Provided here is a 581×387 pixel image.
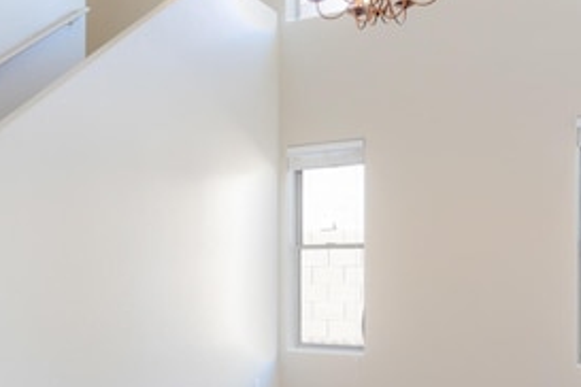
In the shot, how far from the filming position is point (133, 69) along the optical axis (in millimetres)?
4173

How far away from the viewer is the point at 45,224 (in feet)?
11.3

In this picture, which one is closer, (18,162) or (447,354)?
(18,162)

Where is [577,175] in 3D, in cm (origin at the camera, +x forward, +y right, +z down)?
(479, 178, -9)

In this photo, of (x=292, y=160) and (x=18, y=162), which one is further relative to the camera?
(x=292, y=160)

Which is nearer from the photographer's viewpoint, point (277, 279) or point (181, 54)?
point (181, 54)

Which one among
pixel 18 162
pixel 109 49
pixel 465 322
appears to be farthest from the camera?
pixel 465 322

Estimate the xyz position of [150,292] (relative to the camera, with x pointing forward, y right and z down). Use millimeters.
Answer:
(4150, -825, 579)

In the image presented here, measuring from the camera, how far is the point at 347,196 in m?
5.53

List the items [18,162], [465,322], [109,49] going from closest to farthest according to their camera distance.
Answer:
[18,162]
[109,49]
[465,322]

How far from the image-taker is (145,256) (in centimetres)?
414

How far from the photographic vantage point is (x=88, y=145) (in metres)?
3.77

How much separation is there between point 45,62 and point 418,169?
2.72 meters

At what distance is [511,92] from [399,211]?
1.05m

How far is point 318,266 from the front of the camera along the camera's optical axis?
18.3 feet

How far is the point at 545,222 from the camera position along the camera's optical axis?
4.81 m

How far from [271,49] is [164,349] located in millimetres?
2575

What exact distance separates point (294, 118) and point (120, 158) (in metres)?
1.99

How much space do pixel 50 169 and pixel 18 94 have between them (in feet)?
5.24

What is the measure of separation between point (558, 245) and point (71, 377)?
311 centimetres

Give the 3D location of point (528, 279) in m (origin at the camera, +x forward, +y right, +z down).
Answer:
(4.81, 1.52, 0.57)

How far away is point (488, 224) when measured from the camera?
194 inches

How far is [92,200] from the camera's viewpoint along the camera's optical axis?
377 cm
